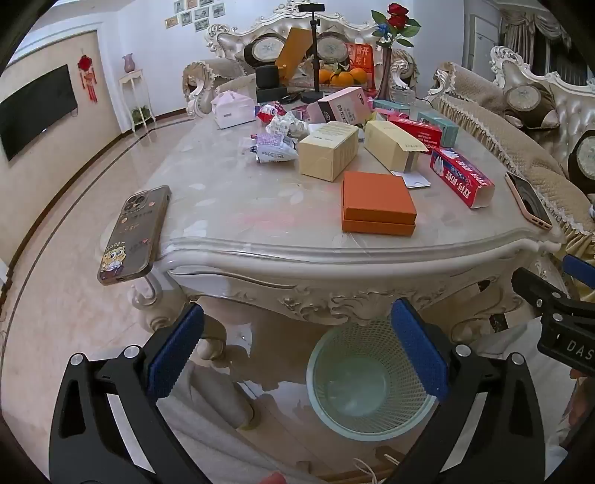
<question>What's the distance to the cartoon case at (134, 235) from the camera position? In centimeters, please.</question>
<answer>21.4 centimeters</answer>
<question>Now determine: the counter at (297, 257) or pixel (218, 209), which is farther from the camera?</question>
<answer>pixel (218, 209)</answer>
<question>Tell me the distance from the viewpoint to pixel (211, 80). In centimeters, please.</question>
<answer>126.3 centimeters</answer>
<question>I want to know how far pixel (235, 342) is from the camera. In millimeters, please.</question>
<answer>609 millimeters</answer>
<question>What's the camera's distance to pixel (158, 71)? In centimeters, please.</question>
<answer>211.8 centimeters</answer>
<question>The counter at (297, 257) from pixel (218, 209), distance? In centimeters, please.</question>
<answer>11.3 centimeters</answer>
